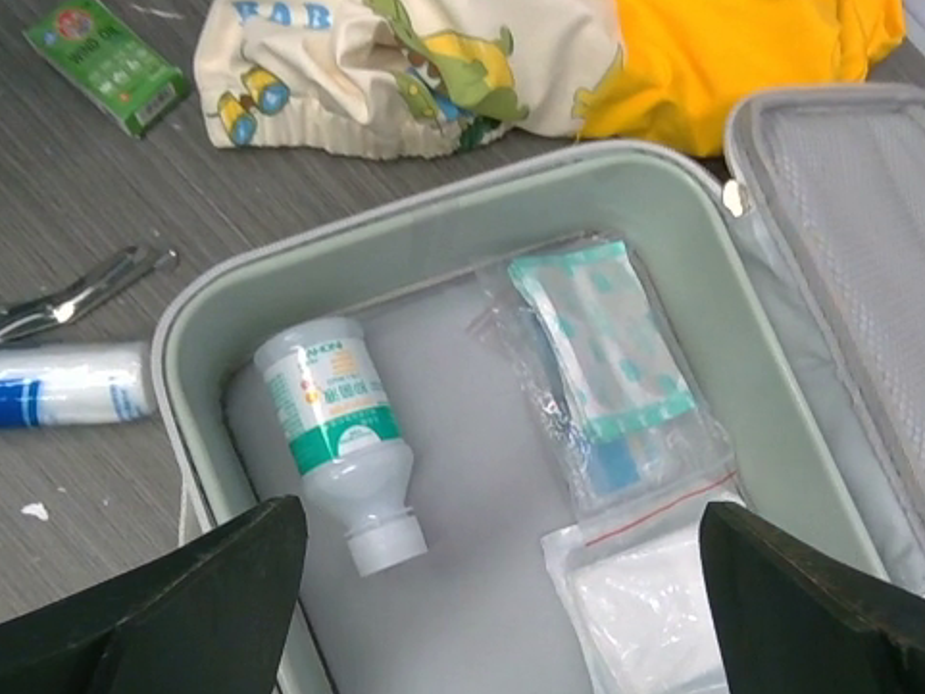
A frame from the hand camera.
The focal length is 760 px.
Prompt: is the white bottle at (352, 454) left of the jaws
(Y/N)
Response: Y

Prompt: What's the remaining forward stroke to the white bottle at (352, 454) (mm)?
Response: 93 mm

